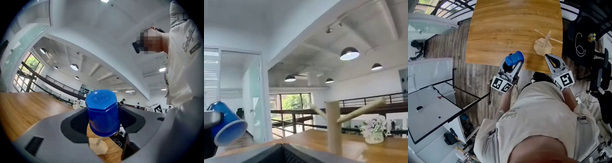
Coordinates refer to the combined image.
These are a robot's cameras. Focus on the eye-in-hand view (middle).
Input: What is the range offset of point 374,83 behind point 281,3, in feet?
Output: Approximately 13.0 feet.
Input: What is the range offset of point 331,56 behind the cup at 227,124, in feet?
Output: Approximately 19.3 feet.
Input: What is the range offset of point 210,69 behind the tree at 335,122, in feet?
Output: Approximately 4.7 feet.
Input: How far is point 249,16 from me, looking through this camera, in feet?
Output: Approximately 8.1 feet.
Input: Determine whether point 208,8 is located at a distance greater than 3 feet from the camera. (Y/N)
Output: Y.
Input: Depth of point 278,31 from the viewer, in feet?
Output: Approximately 7.4 feet.
